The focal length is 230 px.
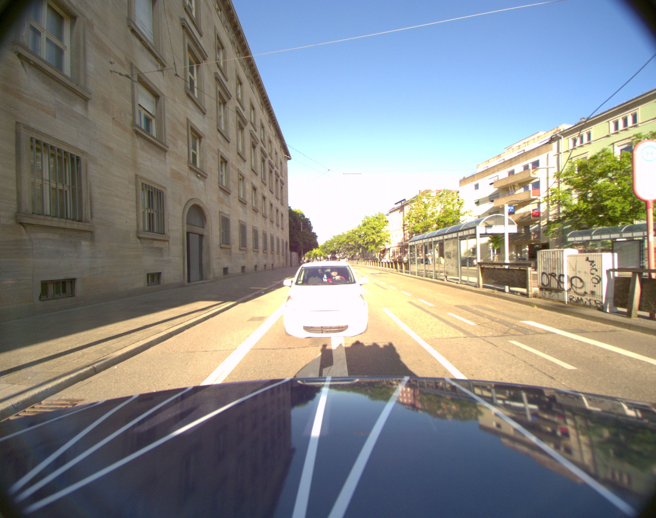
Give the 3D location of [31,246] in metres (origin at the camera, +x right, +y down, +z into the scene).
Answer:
(-7.44, -0.38, 5.75)

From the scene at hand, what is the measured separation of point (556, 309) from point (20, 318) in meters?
13.5

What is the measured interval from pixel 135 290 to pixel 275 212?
932 inches

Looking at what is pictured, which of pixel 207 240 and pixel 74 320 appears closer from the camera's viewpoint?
pixel 74 320

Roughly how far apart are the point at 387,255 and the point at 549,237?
44.4 m

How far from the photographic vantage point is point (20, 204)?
5.54 metres

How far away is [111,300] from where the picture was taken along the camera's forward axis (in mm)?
7817

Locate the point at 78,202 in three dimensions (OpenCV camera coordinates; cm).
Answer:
(-733, -173, 673)

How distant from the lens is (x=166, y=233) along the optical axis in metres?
10.5

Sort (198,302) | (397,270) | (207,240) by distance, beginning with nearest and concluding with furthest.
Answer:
(198,302) < (207,240) < (397,270)

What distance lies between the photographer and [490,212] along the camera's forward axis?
122 feet

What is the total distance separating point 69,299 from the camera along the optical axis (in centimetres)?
667

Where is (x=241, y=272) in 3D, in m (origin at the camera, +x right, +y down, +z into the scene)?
(-7.26, 0.86, 18.93)

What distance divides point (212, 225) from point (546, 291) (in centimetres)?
1604

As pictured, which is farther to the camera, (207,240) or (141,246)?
(207,240)

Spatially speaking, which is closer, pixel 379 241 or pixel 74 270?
pixel 74 270

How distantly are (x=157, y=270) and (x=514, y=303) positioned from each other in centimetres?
1338

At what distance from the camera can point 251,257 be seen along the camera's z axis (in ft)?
70.9

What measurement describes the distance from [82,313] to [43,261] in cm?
169

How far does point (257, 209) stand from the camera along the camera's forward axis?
23373 millimetres

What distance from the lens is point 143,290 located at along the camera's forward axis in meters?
9.12

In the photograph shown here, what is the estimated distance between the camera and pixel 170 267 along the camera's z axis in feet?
35.0

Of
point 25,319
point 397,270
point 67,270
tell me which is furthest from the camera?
point 397,270
